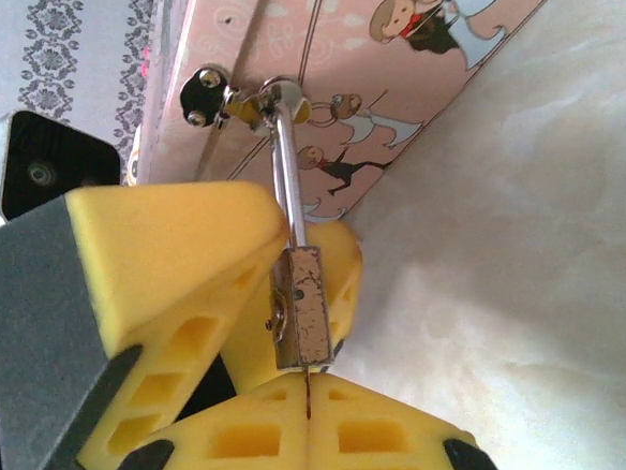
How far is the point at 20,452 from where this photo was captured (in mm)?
67

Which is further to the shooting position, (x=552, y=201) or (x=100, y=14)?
(x=100, y=14)

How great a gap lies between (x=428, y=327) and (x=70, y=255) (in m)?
0.107

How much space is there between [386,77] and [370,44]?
0.044 feet

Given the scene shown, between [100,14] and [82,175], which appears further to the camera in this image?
[100,14]

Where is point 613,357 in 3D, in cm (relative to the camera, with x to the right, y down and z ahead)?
(6.2, 2.6, 8.8)

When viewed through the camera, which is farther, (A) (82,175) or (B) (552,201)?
(A) (82,175)

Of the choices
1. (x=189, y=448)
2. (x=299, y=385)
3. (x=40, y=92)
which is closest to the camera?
(x=189, y=448)

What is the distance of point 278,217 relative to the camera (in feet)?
0.280

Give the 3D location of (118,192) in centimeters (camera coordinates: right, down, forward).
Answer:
(-3.6, -0.8, 7.8)

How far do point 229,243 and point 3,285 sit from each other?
4.5 centimetres

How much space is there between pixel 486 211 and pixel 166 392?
0.096 meters

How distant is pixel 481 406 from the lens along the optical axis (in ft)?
0.380

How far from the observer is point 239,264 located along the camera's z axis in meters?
0.077

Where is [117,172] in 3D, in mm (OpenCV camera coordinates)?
(-78, -25, 165)

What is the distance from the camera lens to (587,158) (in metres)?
0.097

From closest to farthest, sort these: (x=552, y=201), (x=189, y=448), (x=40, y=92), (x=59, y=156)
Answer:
(x=189, y=448), (x=552, y=201), (x=59, y=156), (x=40, y=92)

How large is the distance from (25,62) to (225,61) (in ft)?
2.227

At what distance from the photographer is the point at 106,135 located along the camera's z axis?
0.666 meters

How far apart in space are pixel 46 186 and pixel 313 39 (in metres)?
0.100

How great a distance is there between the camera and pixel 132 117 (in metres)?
0.680

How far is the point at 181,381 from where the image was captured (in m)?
0.082

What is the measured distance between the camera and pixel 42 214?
79mm
